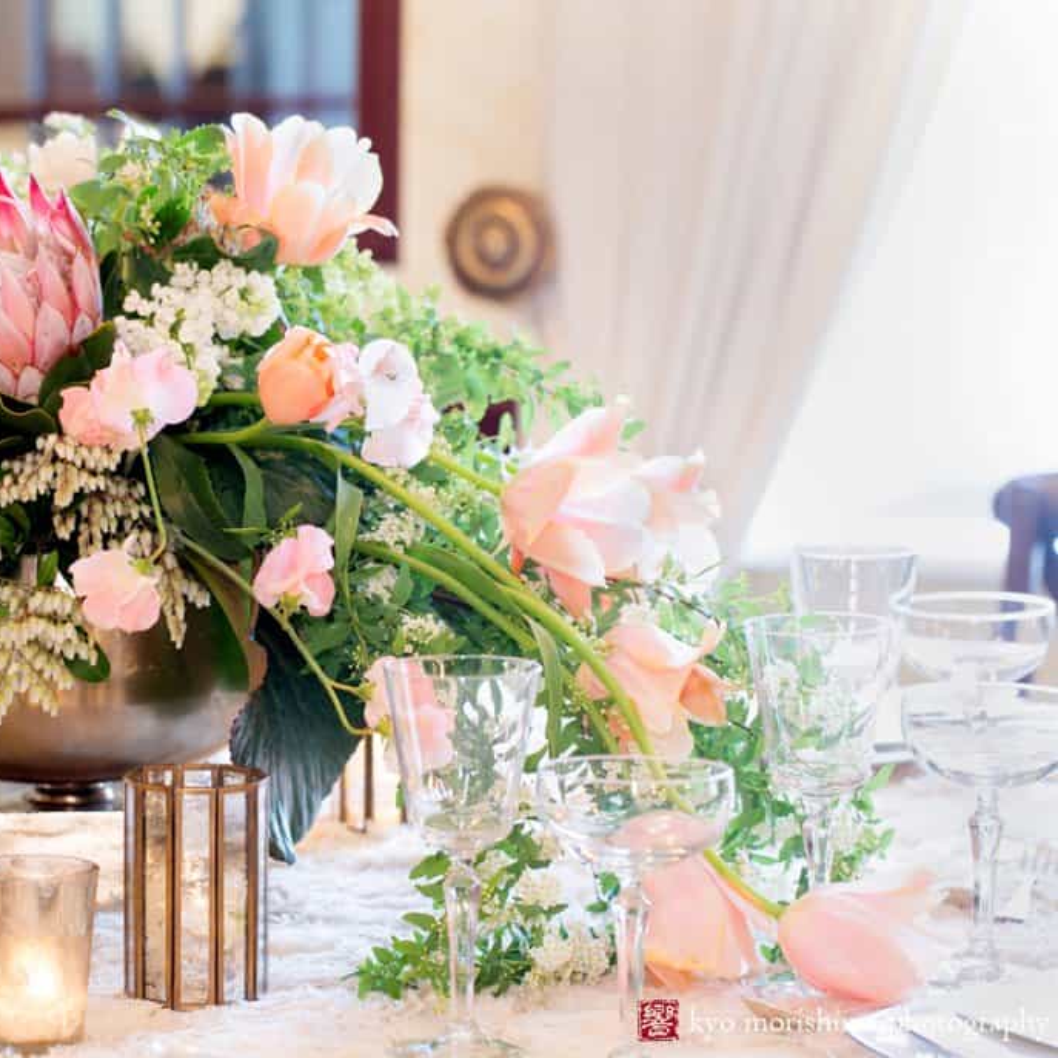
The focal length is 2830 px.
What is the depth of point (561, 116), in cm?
402.6
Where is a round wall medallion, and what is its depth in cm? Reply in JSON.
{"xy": [498, 242], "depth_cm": 407.6}
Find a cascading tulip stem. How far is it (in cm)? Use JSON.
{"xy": [501, 578], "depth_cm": 151.5}
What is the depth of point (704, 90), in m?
3.975
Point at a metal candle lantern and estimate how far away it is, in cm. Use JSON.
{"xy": [196, 886], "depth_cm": 146.0}
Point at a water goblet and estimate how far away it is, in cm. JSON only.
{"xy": [818, 712], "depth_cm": 142.9}
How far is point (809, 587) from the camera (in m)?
1.699
